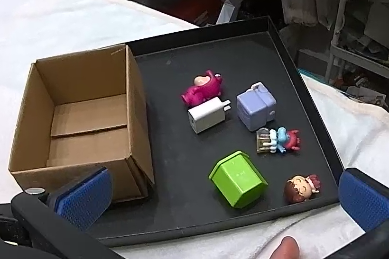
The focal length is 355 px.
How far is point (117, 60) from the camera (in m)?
0.483
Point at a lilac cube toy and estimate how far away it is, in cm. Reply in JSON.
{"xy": [255, 104], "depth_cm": 45.8}
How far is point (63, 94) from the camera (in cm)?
50.0
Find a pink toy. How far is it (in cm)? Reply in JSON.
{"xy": [203, 87], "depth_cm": 49.9}
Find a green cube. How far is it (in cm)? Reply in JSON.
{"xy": [238, 180], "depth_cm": 37.9}
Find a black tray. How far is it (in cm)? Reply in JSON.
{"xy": [195, 226], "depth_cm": 36.6}
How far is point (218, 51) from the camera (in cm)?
59.0
